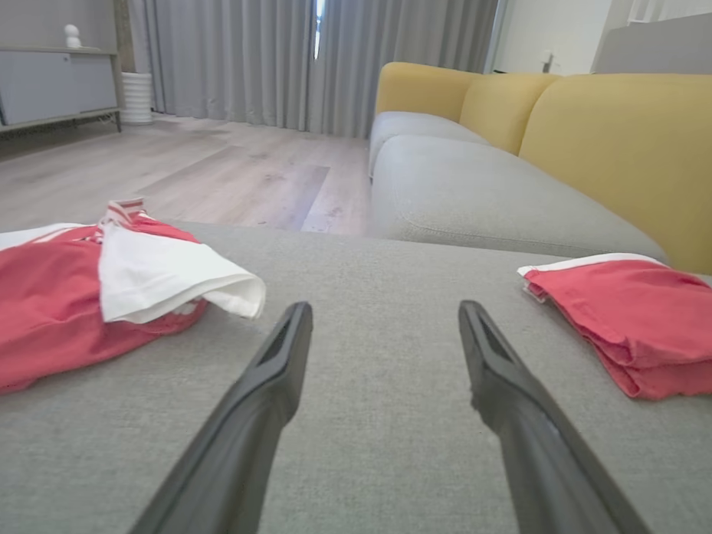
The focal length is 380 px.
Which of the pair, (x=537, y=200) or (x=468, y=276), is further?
(x=537, y=200)

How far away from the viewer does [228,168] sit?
83.11 inches

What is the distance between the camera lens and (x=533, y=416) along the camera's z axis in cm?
6.8

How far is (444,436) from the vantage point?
0.208 m

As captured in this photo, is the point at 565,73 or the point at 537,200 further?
the point at 565,73

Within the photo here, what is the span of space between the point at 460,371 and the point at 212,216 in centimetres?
140.3

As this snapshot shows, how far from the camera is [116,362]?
240 millimetres

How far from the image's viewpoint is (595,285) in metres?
0.302

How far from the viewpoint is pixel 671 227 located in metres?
0.729

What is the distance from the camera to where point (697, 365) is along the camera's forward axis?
239 mm

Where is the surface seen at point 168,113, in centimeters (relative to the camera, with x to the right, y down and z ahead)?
(-171.3, -141.9, 360.7)

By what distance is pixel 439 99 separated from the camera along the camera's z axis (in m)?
2.645

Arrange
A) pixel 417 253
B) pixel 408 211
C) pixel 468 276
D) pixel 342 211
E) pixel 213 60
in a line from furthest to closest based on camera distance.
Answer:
pixel 213 60
pixel 342 211
pixel 408 211
pixel 417 253
pixel 468 276

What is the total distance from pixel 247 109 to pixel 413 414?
3.833m

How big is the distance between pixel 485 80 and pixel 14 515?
260.5cm

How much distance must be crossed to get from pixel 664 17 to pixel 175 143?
268.6 cm

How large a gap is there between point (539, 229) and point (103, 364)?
2.217 feet

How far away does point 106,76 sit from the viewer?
2.447m

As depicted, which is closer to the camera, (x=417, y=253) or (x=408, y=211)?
(x=417, y=253)

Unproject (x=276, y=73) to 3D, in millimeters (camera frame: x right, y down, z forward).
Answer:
(-698, -1716, 3440)

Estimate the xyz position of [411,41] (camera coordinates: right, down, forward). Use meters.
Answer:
(0.487, -1.965, 3.291)

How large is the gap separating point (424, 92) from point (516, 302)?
2656 mm

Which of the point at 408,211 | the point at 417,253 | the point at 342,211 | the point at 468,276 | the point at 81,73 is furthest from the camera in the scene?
the point at 81,73
